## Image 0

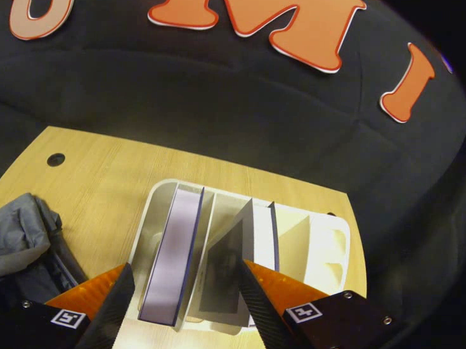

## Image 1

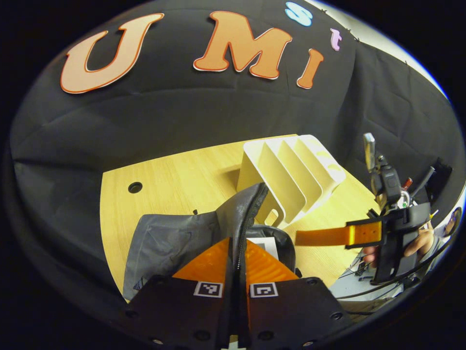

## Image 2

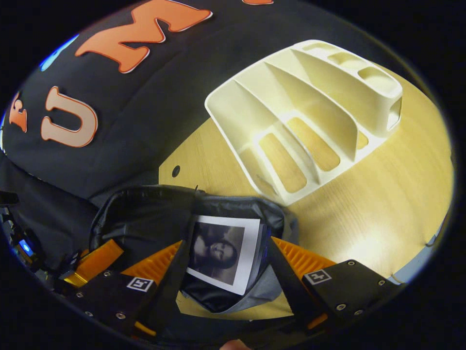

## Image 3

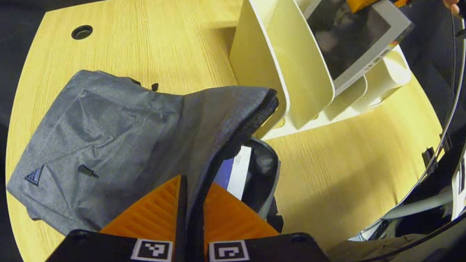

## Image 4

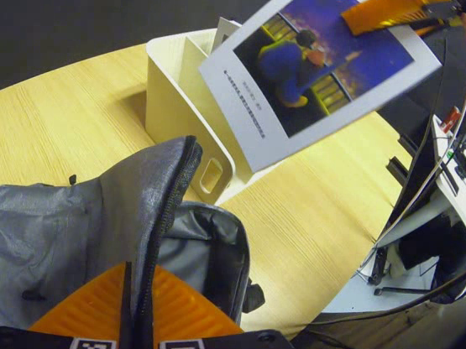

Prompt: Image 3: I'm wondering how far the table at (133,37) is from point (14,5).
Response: 41.1 cm

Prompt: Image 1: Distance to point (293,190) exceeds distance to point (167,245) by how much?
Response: 8.0 cm

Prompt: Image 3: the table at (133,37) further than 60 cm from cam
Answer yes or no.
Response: no

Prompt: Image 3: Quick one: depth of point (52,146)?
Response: 26.3 cm

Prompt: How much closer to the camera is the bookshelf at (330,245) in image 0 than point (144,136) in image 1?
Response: 19.8 cm

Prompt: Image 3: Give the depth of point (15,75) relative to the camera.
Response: 43.4 cm

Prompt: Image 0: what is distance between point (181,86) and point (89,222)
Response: 37.3 cm

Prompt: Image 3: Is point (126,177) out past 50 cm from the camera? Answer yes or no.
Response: no

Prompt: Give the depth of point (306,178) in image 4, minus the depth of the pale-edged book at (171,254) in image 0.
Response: 36.8 cm

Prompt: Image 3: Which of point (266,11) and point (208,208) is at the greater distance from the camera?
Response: point (266,11)

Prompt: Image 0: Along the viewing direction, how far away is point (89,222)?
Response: 31.8 cm

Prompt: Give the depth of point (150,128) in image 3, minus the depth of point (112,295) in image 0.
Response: 24.7 cm

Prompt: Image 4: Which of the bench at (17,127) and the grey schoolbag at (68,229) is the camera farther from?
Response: the bench

